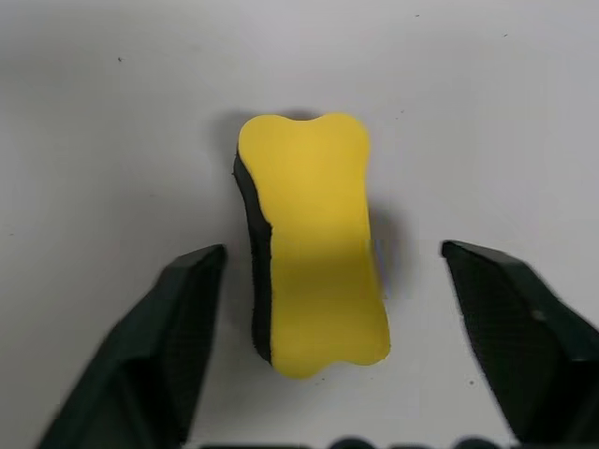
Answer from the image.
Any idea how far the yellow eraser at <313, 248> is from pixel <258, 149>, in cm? Estimated: 3.0 cm.
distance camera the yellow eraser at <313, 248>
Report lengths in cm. That's 9.8 cm.
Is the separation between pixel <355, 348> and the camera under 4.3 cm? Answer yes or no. No
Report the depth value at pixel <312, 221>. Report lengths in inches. Looks like 3.9 in.
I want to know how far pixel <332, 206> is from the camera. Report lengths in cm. That's 10.1 cm.
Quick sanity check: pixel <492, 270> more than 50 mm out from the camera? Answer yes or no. Yes
